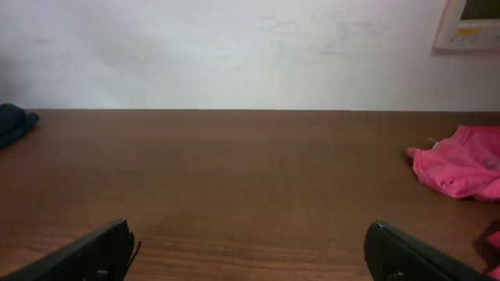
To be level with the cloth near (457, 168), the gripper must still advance 23.6 cm.
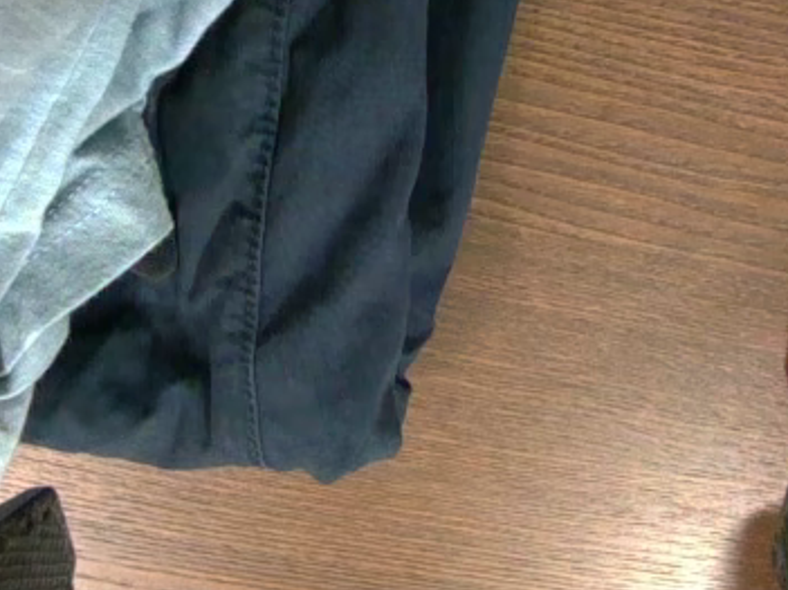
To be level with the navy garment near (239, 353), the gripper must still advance 8.3 cm.
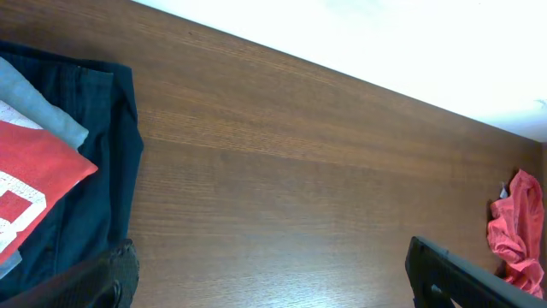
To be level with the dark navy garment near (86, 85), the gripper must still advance 16.4 cm.
